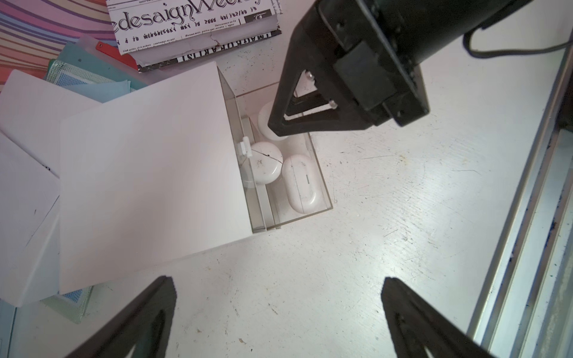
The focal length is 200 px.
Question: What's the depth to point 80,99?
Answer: 280 millimeters

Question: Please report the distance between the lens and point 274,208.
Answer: 299 millimeters

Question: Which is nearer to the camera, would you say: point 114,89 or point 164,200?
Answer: point 164,200

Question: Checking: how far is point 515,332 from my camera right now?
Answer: 235 millimeters

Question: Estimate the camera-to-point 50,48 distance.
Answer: 346 millimeters

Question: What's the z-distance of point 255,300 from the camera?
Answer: 276 millimeters

